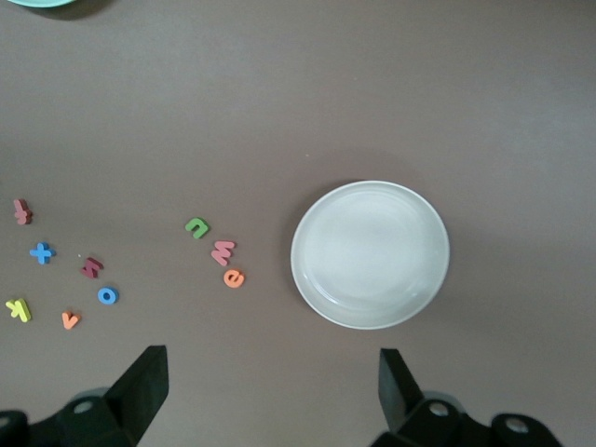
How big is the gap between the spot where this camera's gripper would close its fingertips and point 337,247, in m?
0.32

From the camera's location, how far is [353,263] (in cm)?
48.0

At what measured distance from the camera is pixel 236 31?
0.42 m

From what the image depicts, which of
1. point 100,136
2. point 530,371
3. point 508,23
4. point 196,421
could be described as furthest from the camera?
point 196,421

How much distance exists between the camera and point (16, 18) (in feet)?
1.40

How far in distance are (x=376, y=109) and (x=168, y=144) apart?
26.3 centimetres

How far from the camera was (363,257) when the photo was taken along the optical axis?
47.8cm

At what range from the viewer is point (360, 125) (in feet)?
1.45

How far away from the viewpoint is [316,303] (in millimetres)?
483

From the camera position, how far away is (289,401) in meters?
0.54

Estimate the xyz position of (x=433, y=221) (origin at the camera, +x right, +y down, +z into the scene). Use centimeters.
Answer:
(16.6, -0.5, 44.8)

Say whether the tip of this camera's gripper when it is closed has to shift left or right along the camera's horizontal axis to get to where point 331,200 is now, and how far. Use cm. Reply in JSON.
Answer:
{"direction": "right", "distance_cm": 4.9}

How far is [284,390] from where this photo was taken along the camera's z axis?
0.54 meters

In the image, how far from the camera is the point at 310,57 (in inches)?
16.69

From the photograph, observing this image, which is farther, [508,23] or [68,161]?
[68,161]

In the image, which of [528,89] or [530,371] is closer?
[528,89]

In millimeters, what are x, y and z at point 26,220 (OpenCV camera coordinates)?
(-368, -6, 479)

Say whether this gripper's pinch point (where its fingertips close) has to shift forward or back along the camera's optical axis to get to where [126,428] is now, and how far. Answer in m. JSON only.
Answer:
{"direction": "back", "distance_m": 0.049}

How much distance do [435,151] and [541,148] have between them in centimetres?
13.0

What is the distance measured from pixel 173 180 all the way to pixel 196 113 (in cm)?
9.1

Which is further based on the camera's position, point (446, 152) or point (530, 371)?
point (530, 371)

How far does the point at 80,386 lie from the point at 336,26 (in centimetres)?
62.6

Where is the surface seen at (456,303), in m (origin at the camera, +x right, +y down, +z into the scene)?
(0.215, 0.107, 0.493)

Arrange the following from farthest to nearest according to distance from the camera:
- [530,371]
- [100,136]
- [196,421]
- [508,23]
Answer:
[196,421] > [530,371] > [100,136] > [508,23]

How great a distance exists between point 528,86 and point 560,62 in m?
0.04

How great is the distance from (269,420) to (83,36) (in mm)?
582

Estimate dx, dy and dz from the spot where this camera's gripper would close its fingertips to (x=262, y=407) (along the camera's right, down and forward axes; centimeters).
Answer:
(-4.8, 21.9, 38.3)
